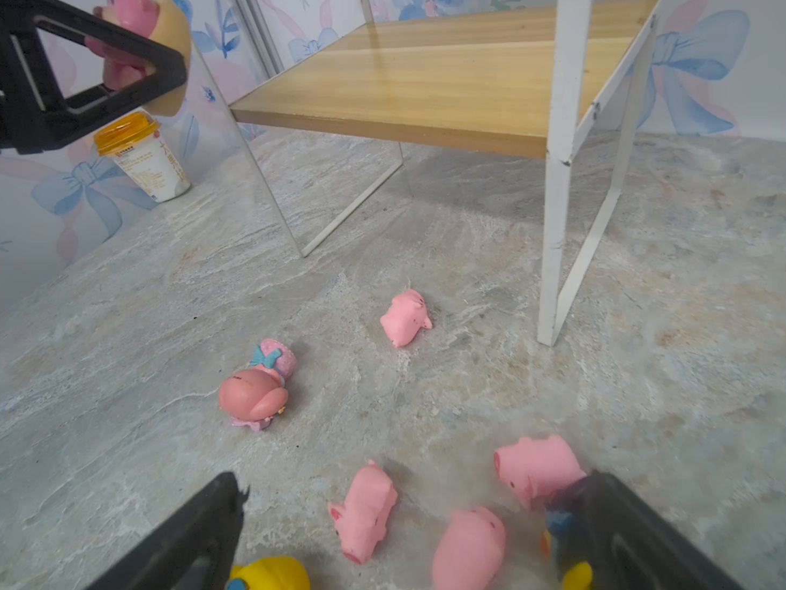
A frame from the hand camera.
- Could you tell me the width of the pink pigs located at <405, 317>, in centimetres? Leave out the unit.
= 3.8
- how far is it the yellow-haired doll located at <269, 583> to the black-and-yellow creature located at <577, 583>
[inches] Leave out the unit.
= 5.9
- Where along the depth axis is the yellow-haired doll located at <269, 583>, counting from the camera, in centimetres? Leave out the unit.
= 18.5
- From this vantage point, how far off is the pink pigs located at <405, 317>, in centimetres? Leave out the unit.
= 29.4
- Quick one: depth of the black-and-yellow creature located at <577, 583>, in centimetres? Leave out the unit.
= 16.1
